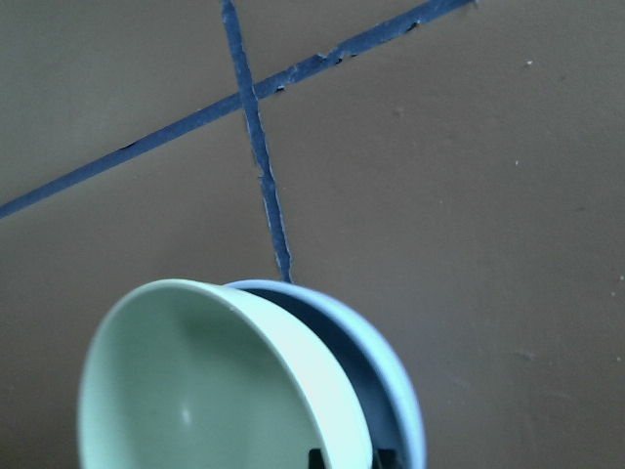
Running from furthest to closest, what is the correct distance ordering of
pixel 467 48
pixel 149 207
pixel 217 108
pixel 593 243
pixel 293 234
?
1. pixel 149 207
2. pixel 217 108
3. pixel 293 234
4. pixel 467 48
5. pixel 593 243

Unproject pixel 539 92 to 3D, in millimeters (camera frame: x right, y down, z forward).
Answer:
(99, -62, 198)

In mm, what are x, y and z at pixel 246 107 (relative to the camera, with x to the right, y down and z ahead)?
(-39, -73, 262)

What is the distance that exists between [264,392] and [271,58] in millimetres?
179

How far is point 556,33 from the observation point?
19.5 centimetres

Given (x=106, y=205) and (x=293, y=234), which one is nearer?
(x=293, y=234)

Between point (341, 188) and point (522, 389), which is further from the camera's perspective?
point (341, 188)

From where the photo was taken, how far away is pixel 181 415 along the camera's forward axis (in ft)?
0.724

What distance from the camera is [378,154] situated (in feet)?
0.749

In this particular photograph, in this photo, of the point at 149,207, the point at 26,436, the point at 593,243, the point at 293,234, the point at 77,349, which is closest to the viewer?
the point at 593,243

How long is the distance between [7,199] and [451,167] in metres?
0.339

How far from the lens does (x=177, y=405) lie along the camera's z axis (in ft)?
0.723

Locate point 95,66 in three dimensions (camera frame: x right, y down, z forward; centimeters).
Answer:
(-15.3, -11.6, 31.6)

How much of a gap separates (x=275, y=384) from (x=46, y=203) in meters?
0.240

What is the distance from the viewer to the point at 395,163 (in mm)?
224

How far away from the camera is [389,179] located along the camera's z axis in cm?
22.6

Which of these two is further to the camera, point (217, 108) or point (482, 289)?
point (217, 108)

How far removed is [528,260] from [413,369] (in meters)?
0.075

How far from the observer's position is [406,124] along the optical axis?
0.222 meters

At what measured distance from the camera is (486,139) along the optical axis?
20.7 cm

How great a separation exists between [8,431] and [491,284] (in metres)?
0.376

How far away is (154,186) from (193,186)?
1.25 inches

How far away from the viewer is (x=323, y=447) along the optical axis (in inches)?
5.57
